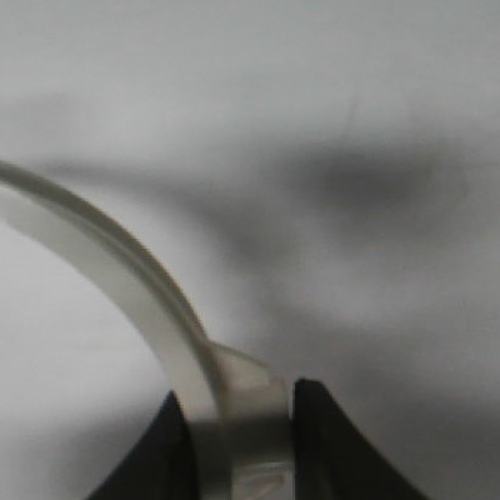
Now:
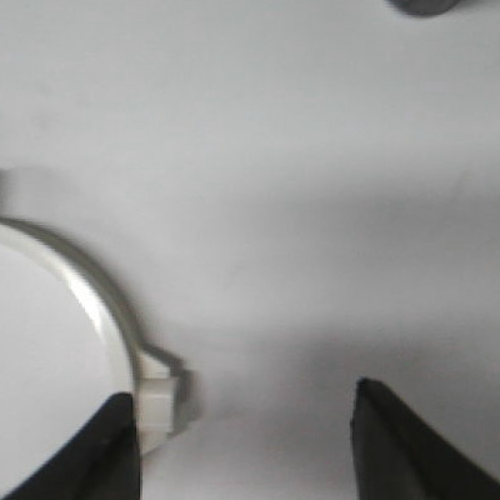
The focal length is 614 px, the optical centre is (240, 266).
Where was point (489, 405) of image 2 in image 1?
[428, 369]
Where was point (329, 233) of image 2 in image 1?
[211, 175]
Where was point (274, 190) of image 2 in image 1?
[135, 127]
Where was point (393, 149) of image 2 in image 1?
[279, 61]
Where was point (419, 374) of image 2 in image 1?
[341, 341]
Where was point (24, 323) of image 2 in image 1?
out of view
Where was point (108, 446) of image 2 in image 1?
on the gripper
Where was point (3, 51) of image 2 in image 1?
out of view
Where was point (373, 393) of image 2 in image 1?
on the gripper
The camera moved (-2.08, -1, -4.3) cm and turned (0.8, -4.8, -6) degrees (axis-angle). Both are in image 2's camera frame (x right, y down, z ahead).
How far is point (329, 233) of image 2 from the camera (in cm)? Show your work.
Same point in image 1: (211, 175)
Lens distortion: small
Corrected for the turn = (211, 175) rotated by (-0.8, 4.8, 6) degrees = (272, 184)
Shift in x = 272 - 329 = -57 px
Pixels from centre = 272 - 240 = 32 px
Depth = (focal length * move right - pixels from centre * move ahead) / shift = (614 * (-2.08) - 32 * (-4.3)) / (-57) = (-1277.12 - (-137.6)) / (-57) = -1139.52 / (-57) = 20.0 cm
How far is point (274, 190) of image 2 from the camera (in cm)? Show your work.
Same point in image 1: (135, 127)
Lens distortion: small
Corrected for the turn = (135, 127) rotated by (-0.8, 4.8, 6) degrees = (202, 130)
Shift in x = 202 - 274 = -72 px
Pixels from centre = 202 - 240 = -38 px
Depth = (focal length * move right - pixels from centre * move ahead) / shift = (614 * (-2.08) - (-38) * (-4.3)) / (-72) = (-1277.12 - 163.4) / (-72) = -1440.52 / (-72) = 20.0 cm
